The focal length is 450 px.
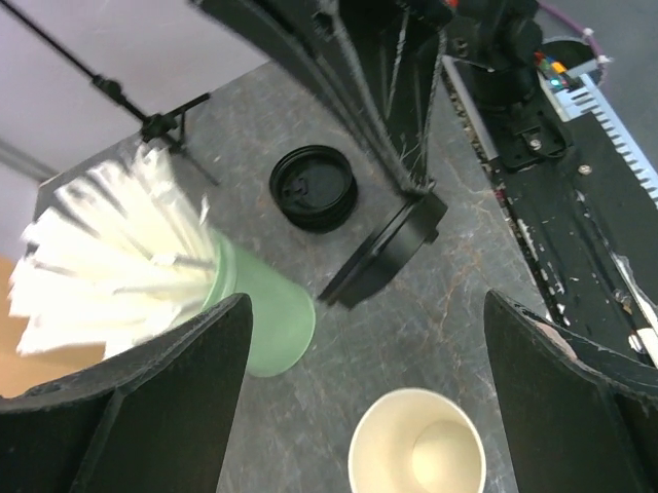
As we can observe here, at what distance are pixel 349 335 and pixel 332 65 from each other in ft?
1.026

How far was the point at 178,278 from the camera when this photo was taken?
0.320m

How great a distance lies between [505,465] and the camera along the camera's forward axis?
1.112 ft

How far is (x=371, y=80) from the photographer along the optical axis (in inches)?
7.42

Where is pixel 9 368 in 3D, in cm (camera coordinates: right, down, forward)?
(-27.1, 10.4, 40.4)

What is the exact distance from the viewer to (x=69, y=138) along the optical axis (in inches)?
32.05

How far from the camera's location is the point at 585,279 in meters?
0.365

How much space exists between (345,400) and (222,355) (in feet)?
1.067

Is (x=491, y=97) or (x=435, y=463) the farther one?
(x=491, y=97)

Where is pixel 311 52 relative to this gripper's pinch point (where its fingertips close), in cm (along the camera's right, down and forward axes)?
(-2.0, -9.9, 3.7)

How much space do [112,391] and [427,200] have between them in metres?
0.159

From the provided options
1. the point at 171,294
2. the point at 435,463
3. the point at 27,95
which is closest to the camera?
the point at 171,294

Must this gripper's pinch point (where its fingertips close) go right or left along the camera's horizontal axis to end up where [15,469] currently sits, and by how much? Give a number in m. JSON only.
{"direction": "left", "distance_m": 0.050}

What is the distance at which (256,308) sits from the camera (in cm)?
38.7

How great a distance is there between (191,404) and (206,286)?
0.244 metres

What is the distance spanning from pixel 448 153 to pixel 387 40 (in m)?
0.308

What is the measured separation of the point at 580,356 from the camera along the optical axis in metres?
0.084

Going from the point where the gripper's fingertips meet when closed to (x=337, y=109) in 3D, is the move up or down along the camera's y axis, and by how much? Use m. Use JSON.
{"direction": "up", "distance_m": 0.078}

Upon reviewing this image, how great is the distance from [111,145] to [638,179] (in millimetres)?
790

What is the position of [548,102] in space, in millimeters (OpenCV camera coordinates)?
(230, -151, 443)

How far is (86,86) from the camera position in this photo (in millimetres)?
737

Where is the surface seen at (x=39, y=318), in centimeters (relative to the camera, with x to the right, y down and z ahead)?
(-19.3, 4.9, 31.6)

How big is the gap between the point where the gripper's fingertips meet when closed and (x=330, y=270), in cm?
34.0

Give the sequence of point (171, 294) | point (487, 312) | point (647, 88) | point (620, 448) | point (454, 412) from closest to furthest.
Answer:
point (620, 448), point (487, 312), point (454, 412), point (171, 294), point (647, 88)

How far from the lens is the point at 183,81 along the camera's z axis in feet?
2.456

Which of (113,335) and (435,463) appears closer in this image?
(113,335)

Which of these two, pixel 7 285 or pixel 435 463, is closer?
pixel 435 463
